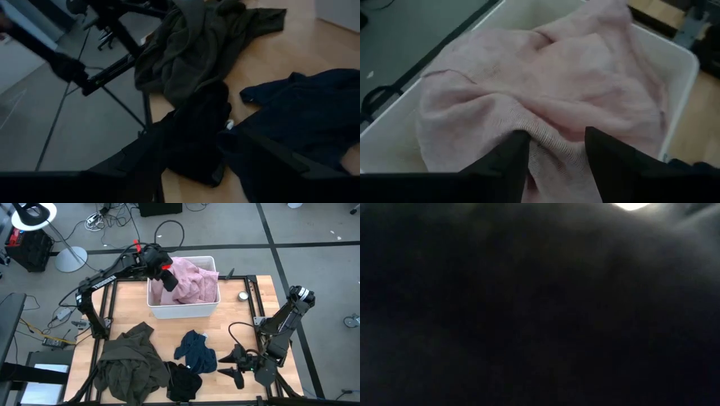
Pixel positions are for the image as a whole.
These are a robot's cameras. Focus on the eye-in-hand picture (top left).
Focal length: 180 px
<question>vertical gripper-frame offset to the black garment @ 196,135?
A. down: 0.107 m
B. up: 0.107 m</question>
<answer>A</answer>
<question>In gripper-forward terms, how far away is the black garment @ 196,135 from the tips?
A. 0.178 m
B. 0.306 m</question>
<answer>A</answer>
